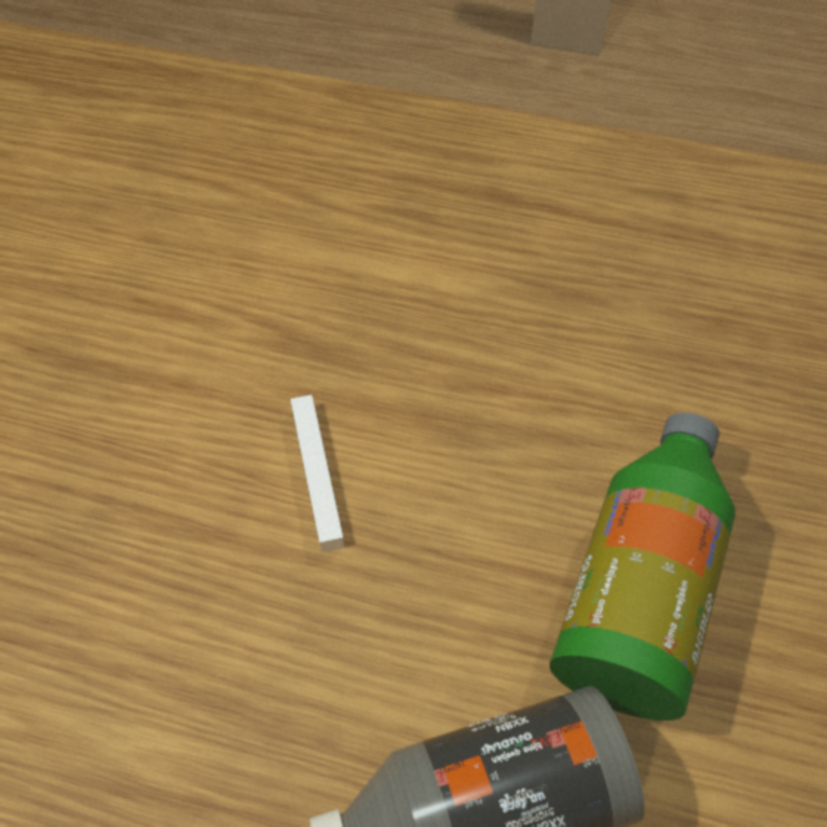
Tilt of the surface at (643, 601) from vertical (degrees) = 86
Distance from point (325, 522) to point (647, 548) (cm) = 17.5
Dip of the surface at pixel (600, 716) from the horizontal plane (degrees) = 22
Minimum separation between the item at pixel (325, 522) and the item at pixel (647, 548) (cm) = 12.7
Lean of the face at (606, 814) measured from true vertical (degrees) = 35
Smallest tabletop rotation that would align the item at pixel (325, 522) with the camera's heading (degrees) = 13
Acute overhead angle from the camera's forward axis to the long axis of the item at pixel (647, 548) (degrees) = 22
